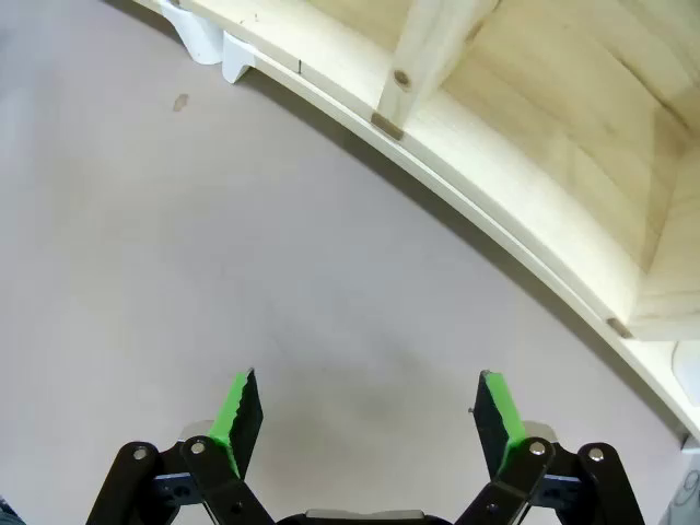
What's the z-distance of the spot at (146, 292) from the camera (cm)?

The spot at (146, 292) sits about 24.2 centimeters away.

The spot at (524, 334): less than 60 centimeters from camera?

Yes

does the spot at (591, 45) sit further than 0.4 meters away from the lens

No

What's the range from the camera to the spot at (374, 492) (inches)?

9.4 inches from the camera.

